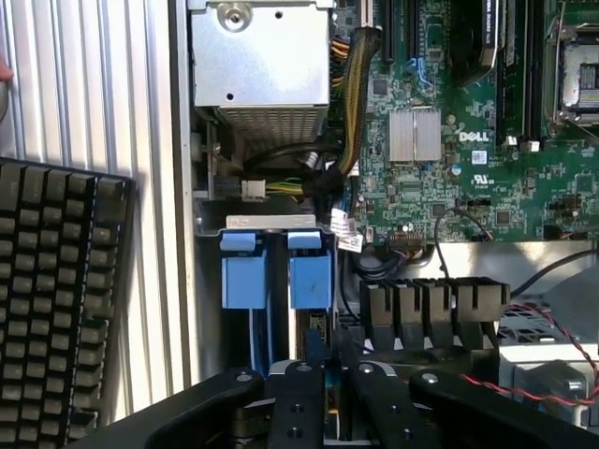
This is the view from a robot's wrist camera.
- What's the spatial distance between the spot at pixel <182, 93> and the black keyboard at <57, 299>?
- 23.9 centimetres
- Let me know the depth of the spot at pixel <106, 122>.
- 33.4 centimetres
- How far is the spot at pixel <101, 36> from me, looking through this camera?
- 32.9 centimetres
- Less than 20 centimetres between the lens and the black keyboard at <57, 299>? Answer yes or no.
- No
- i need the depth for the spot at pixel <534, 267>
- 34.2 centimetres
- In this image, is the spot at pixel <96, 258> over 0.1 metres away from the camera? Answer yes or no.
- Yes
